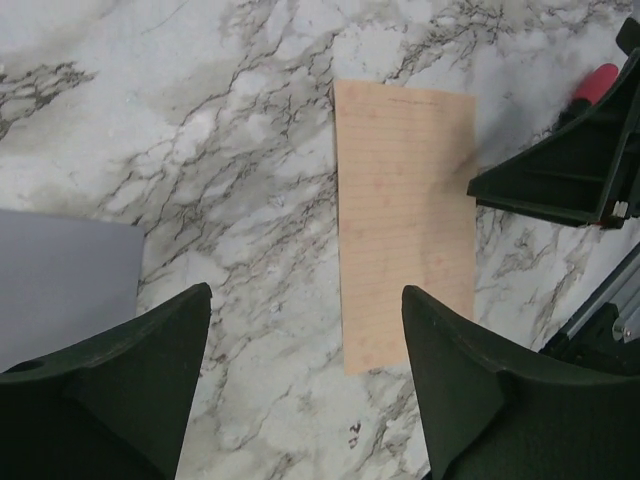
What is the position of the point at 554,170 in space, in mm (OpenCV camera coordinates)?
(150, -48, 253)

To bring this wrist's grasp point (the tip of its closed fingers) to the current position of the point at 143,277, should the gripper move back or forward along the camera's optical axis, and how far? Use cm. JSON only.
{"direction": "forward", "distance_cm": 6.6}

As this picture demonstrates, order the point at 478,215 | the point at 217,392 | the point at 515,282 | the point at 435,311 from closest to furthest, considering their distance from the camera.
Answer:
the point at 435,311, the point at 217,392, the point at 478,215, the point at 515,282

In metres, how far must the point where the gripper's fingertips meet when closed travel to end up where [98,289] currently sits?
0.12

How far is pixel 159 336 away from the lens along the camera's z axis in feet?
0.34

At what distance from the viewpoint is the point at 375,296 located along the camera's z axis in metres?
0.30

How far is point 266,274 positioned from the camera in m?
0.25

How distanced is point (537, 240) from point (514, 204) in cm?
15.8

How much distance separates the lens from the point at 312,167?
26.1 centimetres

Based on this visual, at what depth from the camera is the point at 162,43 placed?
20.9 cm

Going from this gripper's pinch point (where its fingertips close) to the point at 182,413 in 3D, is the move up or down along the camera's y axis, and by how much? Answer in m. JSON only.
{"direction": "down", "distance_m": 0.033}

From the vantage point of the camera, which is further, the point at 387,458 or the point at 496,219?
the point at 496,219

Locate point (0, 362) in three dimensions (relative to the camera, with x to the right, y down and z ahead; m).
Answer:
(-0.155, 0.057, 0.187)

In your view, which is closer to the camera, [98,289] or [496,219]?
[98,289]

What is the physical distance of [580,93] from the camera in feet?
1.30

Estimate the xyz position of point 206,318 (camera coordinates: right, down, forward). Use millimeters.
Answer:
(-43, 27, 145)

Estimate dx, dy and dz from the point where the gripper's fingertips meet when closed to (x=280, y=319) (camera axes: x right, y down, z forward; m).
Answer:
(-0.022, 0.031, 0.110)

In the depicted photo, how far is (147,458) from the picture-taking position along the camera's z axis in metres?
0.10

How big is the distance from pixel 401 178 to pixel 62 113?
21.7 centimetres

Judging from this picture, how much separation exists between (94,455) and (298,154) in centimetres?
20.8

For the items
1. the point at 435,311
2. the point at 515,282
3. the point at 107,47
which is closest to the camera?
the point at 435,311

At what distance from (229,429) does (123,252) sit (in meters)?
0.13

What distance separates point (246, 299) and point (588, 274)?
41.0cm

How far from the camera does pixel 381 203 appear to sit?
29.2 cm

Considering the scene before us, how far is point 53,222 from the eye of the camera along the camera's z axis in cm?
19.2

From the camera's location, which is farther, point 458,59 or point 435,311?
point 458,59

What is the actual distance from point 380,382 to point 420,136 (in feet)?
0.64
